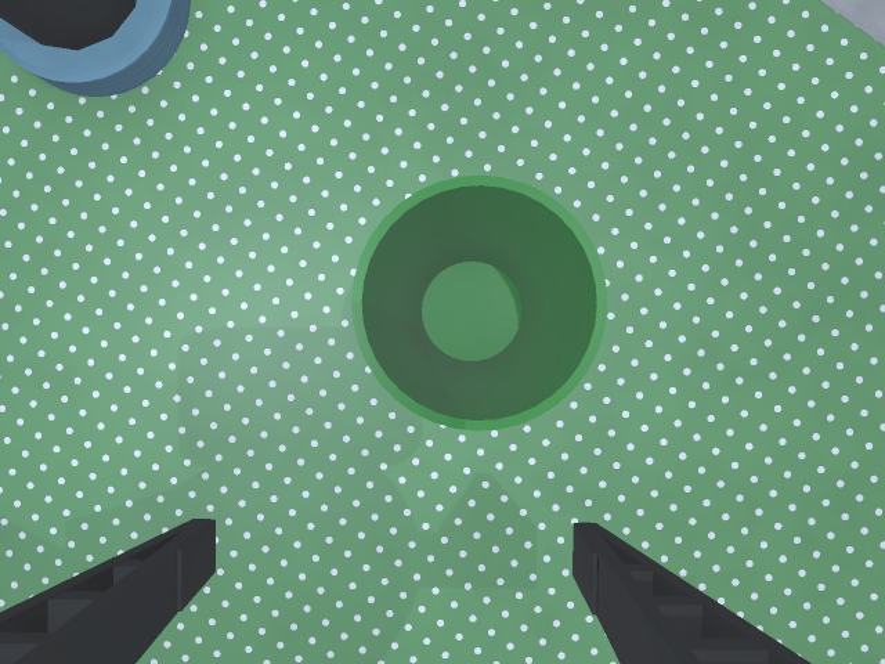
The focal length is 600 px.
Q: How far left or right of the fingertips is the cup, in millimeters? Just the number. Count right as positive.
A: 29
Q: How far left or right of the fingertips is the spot at column 699, row 487, in millimeters? Just the number. Count right as positive.
A: 132
Q: How far left or right of the fingertips is the spot at column 346, row 170, in millimeters? Just the number. Positive means right.
A: -33
Q: How far left or right of the fingertips is the spot at column 315, row 410, in millimeters? Just the number. Positive means right.
A: -47
Q: How far does the TCP still need to travel forward to reach the level of the spot at column 699, row 487, in millimeters? Just the number.
A: 132
Q: depth of the cup
In millimeters, please. Just the number.
A: 277
